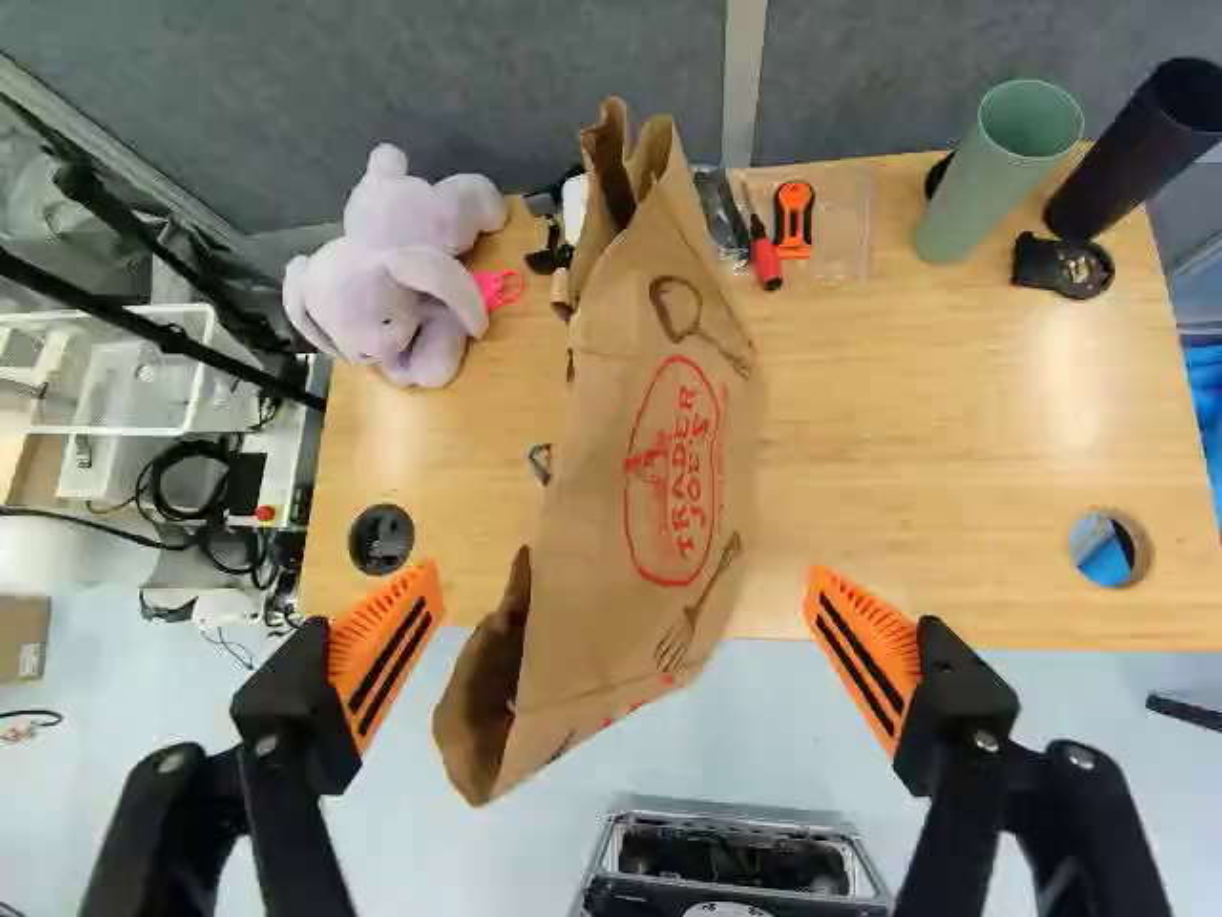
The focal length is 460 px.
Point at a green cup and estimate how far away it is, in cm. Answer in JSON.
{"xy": [1028, 123], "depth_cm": 42.6}
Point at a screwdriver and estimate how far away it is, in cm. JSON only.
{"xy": [766, 258], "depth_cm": 56.3}
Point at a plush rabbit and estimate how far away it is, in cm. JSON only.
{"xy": [384, 297], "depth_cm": 48.5}
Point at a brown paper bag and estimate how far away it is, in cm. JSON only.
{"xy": [617, 602], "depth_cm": 28.8}
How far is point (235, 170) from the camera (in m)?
0.663
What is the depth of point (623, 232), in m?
0.254
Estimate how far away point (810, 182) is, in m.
0.598
